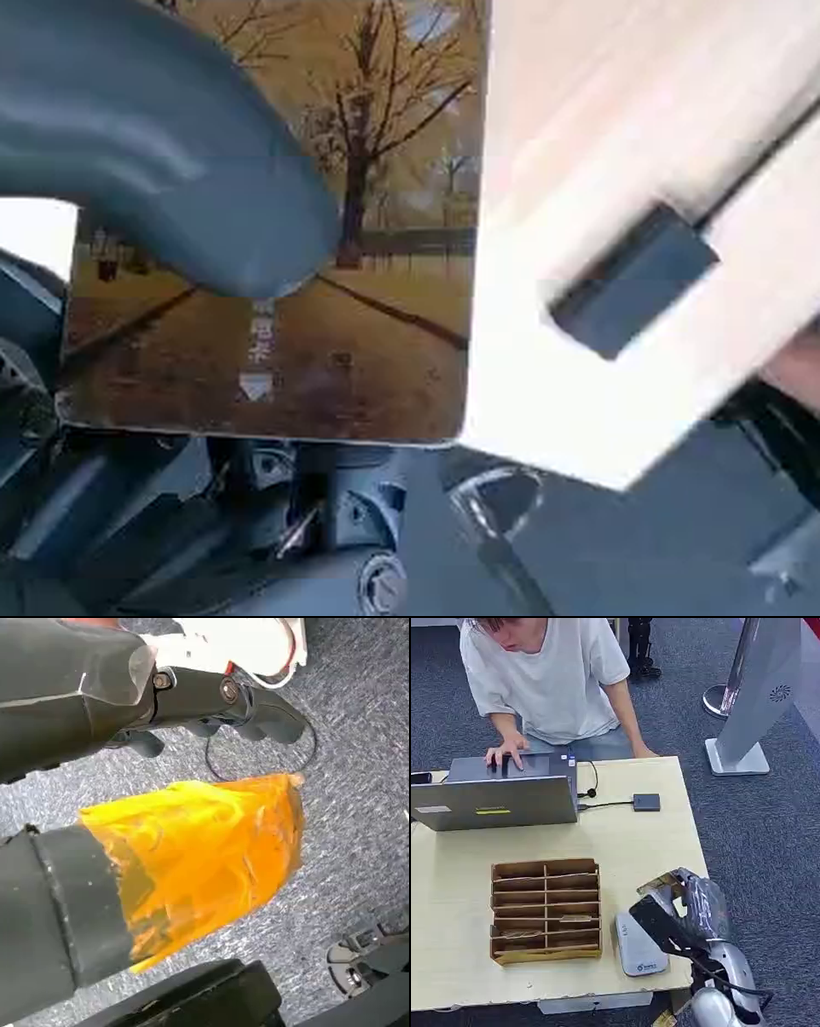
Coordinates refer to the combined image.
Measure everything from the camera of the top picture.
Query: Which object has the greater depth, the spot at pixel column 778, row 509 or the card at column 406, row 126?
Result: the spot at pixel column 778, row 509
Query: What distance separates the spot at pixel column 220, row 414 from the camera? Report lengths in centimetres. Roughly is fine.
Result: 12 centimetres
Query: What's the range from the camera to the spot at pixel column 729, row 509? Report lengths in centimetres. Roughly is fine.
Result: 288 centimetres
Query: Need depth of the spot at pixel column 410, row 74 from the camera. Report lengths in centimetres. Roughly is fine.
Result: 12 centimetres
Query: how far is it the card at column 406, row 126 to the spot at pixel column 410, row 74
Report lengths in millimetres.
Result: 7 millimetres
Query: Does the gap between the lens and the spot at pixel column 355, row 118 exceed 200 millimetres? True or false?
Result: false
